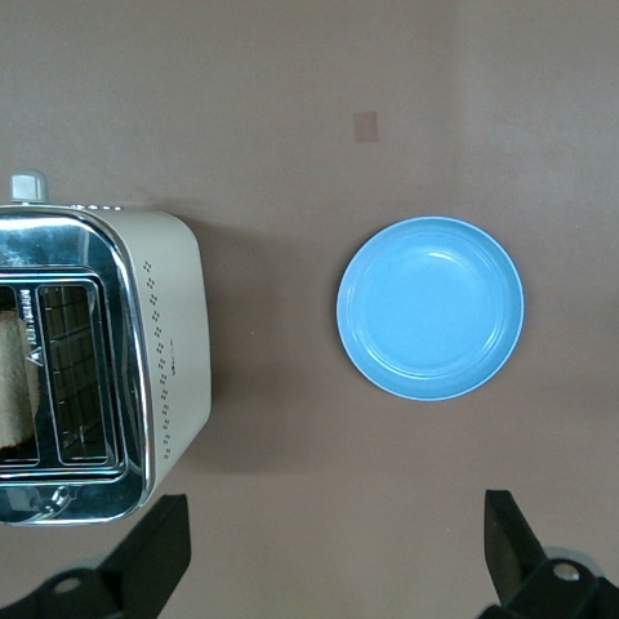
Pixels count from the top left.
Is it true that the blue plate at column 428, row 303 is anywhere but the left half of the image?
Yes
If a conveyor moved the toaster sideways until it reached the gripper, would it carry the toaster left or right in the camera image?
Right
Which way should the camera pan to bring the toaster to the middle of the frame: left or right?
Left
